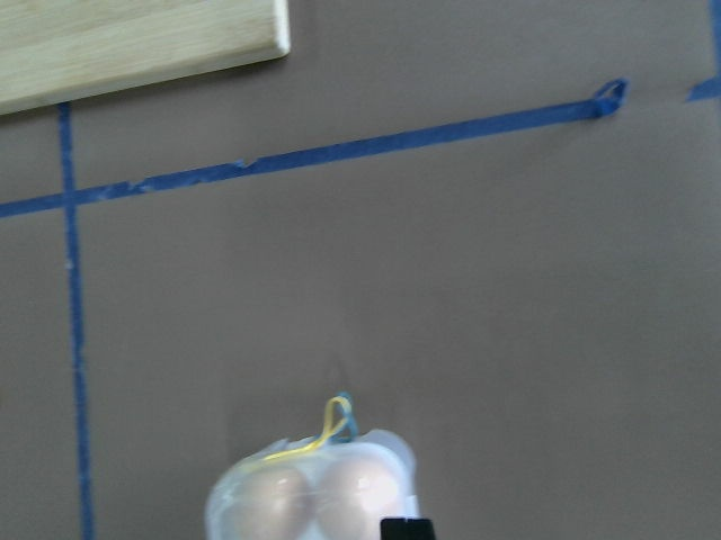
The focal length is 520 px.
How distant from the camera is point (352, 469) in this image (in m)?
0.26

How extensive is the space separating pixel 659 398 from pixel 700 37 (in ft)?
0.62

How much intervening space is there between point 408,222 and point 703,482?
0.21 meters

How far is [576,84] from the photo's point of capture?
0.28 metres

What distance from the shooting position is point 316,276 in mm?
317

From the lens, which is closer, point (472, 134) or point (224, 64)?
point (472, 134)

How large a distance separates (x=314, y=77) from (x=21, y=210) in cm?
23.0

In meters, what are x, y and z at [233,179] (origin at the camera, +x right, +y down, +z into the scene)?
(-0.081, -0.056, 0.330)

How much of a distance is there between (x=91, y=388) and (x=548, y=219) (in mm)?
312

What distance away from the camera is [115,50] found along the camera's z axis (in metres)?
0.34

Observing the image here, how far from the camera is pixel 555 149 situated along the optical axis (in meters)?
0.28

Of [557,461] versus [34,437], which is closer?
[557,461]

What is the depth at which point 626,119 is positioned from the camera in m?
0.28

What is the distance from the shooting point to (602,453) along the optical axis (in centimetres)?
27.8

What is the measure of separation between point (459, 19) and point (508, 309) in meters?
0.17

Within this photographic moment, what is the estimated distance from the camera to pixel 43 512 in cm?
35.9

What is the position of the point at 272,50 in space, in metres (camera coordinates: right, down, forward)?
(-0.055, -0.134, 0.318)

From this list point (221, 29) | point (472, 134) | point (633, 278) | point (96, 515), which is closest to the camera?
point (633, 278)

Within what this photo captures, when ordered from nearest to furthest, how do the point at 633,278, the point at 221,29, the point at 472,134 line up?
the point at 633,278, the point at 472,134, the point at 221,29

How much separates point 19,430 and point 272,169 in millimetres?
259

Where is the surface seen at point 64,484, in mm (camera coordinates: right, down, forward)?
(-203, 148, 355)

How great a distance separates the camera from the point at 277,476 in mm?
260

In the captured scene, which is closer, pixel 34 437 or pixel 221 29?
pixel 221 29
